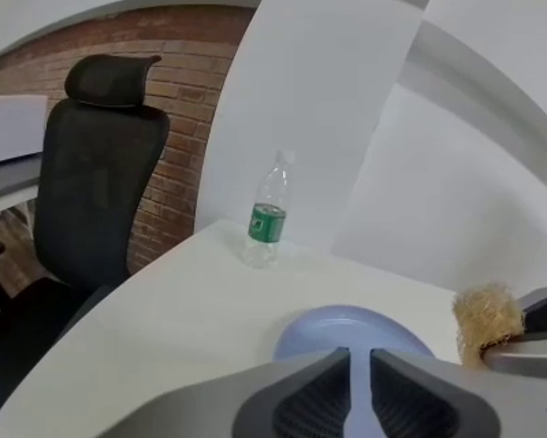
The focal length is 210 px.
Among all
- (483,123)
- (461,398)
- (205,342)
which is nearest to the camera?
(461,398)

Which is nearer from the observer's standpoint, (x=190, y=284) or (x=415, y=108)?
(x=190, y=284)

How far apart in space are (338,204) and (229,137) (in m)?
0.33

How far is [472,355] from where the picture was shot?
0.07 metres

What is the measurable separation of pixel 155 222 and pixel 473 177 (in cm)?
131.0

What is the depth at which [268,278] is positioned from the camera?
1.285 feet

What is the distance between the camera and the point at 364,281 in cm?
44.1

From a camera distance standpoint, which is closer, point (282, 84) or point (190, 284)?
point (190, 284)

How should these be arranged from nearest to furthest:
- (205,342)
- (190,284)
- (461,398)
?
(461,398), (205,342), (190,284)

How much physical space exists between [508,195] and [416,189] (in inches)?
16.37

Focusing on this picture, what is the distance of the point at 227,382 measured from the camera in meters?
0.07

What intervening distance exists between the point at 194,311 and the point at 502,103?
3.432ft

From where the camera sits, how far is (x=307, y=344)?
249 mm

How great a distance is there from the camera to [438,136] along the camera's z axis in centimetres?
50.9

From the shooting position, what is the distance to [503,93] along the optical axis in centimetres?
37.3

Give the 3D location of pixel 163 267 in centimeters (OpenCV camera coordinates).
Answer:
(-19.4, 7.8, 35.7)

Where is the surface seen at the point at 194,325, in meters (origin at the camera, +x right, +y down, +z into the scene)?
(-0.112, 0.136, 0.263)

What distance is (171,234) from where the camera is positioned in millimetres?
957

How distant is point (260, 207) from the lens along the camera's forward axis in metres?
0.38

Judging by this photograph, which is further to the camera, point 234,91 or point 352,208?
point 352,208

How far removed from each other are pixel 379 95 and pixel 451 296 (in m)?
0.61

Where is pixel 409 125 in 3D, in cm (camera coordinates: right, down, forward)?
(40.0, -31.5, 53.2)

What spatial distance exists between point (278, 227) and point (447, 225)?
2.060ft
